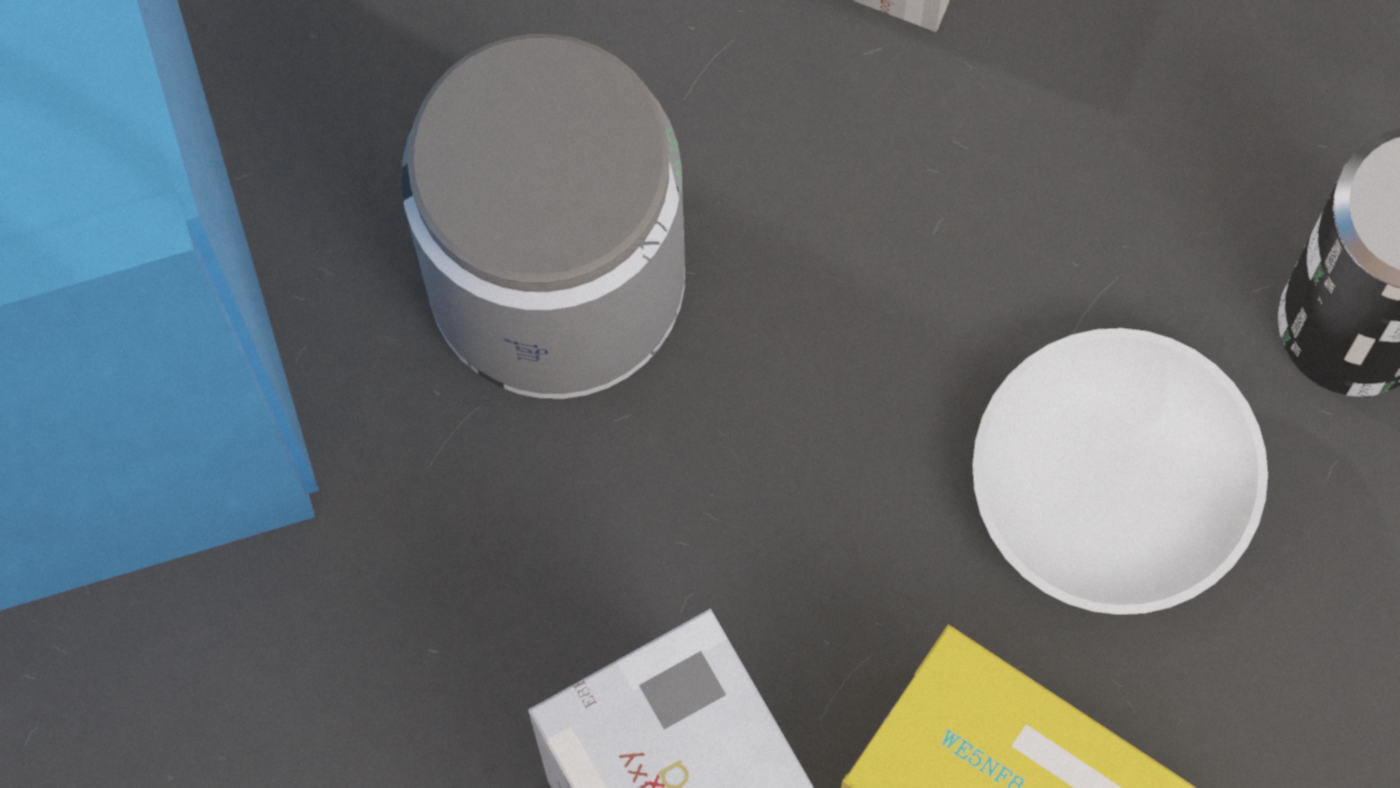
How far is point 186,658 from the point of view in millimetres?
1289

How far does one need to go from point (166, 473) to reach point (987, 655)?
261 millimetres

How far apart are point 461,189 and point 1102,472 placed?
0.251 meters

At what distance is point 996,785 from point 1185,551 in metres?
0.135

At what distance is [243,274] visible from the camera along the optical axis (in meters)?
1.205

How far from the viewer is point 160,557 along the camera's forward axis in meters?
1.291

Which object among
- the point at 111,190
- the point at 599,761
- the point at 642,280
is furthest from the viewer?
the point at 642,280

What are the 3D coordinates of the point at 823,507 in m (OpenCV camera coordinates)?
(0.041, 0.038, 1.300)

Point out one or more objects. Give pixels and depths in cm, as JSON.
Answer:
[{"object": "bowl", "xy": [1120, 471], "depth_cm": 129.9}]

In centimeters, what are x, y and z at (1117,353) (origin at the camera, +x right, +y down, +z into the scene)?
(14.0, -1.4, 129.7)

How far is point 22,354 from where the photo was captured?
3.428 ft

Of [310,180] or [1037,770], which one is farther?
[310,180]

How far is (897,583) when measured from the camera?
1294 mm

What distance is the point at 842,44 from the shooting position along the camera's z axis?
134.3cm

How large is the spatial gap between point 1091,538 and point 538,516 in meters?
0.185

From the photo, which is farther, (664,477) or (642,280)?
(664,477)

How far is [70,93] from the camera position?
1017 millimetres

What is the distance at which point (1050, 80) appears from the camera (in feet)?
4.393
